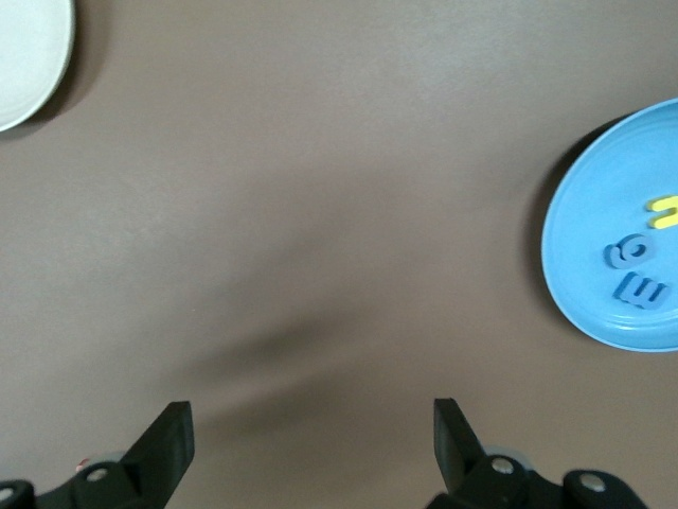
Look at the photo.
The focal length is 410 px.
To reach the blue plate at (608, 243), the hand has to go right.
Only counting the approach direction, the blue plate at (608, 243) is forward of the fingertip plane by 7 in.
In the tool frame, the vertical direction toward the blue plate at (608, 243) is up.
